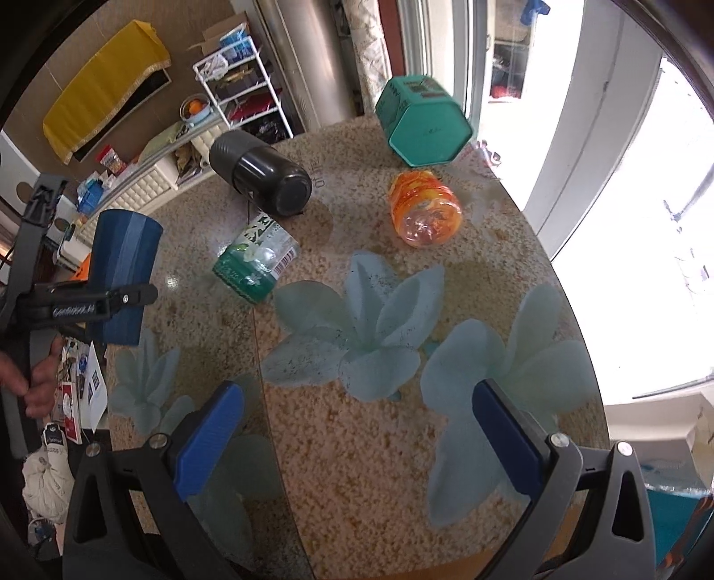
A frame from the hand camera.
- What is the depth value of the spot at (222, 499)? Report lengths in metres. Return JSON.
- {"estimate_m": 0.213}
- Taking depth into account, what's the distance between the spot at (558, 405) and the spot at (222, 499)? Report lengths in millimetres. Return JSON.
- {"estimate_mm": 357}
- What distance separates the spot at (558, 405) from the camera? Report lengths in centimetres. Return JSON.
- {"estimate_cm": 19.5}
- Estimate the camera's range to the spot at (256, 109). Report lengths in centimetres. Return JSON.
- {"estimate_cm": 118.8}
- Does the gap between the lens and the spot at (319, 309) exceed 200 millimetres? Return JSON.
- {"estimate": true}
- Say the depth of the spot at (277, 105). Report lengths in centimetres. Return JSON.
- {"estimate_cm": 116.1}
